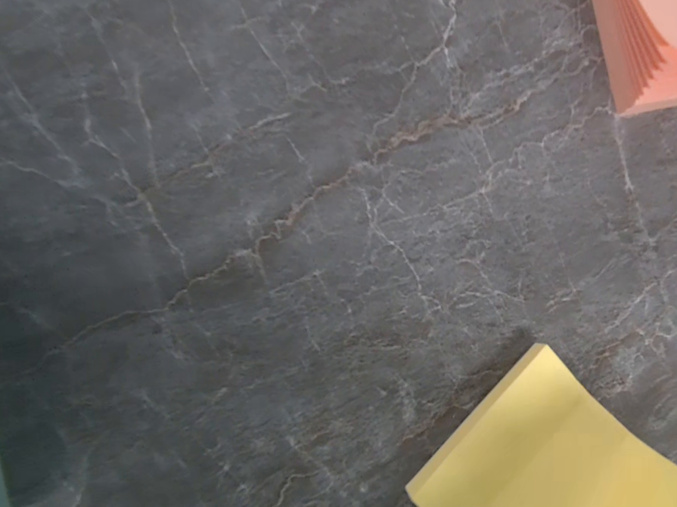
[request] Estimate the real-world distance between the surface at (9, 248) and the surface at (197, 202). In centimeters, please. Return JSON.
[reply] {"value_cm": 4.0}
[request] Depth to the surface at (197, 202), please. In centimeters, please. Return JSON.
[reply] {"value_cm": 14.2}
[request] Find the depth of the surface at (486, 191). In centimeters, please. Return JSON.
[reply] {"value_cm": 13.9}
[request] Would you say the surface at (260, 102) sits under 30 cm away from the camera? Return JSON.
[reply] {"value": true}
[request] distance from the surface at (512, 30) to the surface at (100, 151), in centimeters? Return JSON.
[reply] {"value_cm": 10.9}
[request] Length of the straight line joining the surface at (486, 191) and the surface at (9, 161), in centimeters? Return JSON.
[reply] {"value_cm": 11.1}
